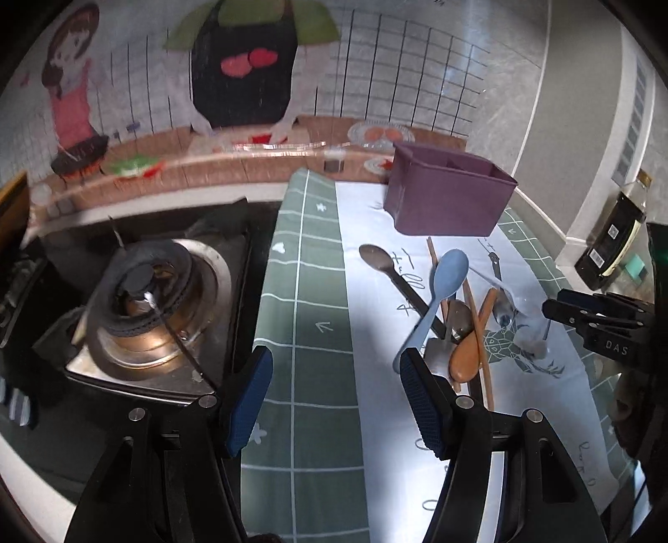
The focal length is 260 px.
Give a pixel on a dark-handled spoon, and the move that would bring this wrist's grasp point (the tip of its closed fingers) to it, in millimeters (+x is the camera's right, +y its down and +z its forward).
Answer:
(388,267), offset (59, -51, 150)

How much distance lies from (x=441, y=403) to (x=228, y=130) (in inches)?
17.35

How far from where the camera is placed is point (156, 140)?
31.4cm

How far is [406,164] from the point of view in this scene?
0.28m

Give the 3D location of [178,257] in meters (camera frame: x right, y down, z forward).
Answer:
(-0.152, -0.024, 0.215)

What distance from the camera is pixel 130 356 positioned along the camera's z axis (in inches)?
6.56

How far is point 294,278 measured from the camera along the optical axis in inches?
9.62

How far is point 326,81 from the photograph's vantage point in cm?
30.0

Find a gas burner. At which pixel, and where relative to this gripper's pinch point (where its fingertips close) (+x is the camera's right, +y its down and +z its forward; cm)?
(145,308), offset (-16.4, -1.2, 4.8)

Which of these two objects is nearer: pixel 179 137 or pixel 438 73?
pixel 438 73

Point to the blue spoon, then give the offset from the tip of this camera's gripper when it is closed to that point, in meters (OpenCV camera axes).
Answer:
(442, 288), offset (0.113, -0.028, 0.123)

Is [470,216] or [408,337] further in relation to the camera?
[470,216]

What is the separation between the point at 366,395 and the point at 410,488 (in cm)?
8.2

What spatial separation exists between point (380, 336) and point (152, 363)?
202mm

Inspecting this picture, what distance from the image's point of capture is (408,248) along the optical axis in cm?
31.4

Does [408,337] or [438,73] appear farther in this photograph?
[438,73]

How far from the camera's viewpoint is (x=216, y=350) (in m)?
0.18

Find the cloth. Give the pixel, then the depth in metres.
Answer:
[309,300], 0.232 metres

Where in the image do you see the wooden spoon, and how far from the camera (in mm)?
(470, 351), 200 mm

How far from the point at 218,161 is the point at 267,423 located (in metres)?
0.40

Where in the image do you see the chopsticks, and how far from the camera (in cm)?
(480, 333), 21.3 cm

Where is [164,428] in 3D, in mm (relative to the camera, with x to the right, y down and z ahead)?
(-57, 49, 61)

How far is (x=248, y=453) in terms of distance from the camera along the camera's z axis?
126 millimetres
